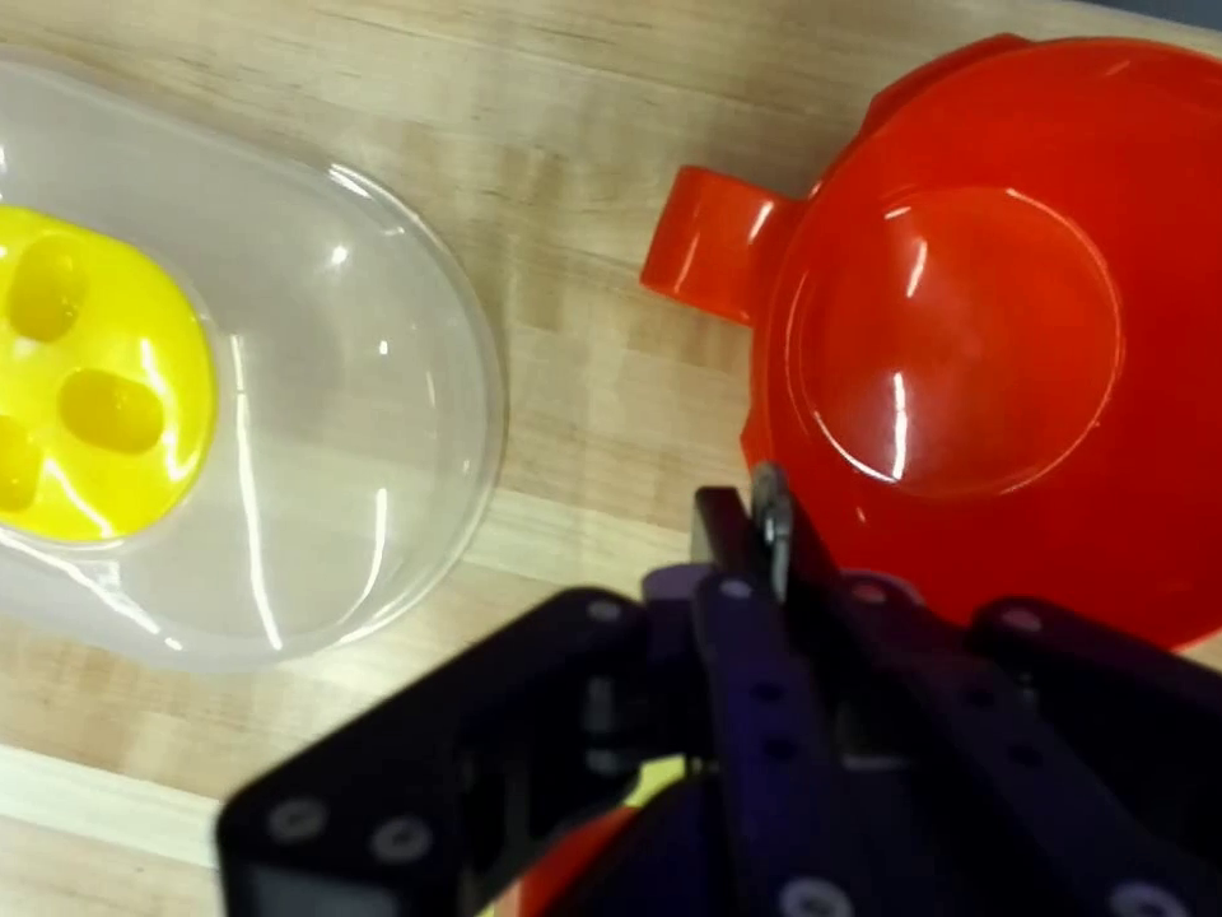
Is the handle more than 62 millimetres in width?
no
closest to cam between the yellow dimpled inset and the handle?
handle
